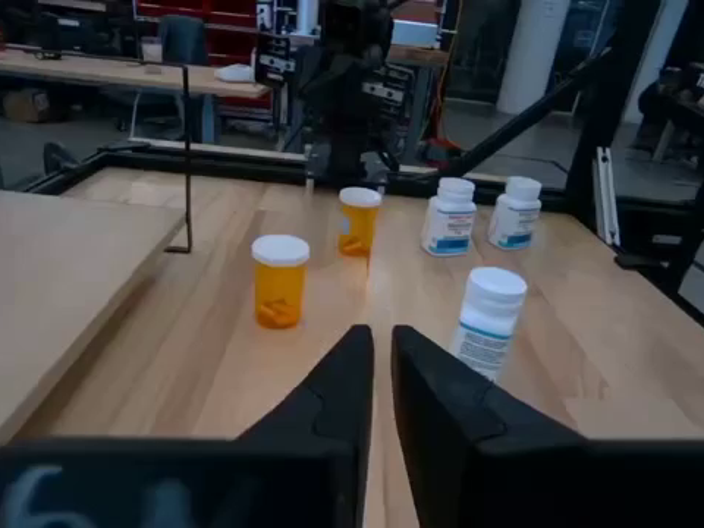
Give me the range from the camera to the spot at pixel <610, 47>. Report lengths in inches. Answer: 25.1 in
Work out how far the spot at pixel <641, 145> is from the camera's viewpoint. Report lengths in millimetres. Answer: 4798 mm
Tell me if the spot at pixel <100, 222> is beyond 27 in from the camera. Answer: no
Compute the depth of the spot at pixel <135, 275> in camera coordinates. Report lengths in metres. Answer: 0.360 m
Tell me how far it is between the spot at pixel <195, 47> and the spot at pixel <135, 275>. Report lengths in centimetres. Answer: 311.5 cm
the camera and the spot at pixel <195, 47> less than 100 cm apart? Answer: no
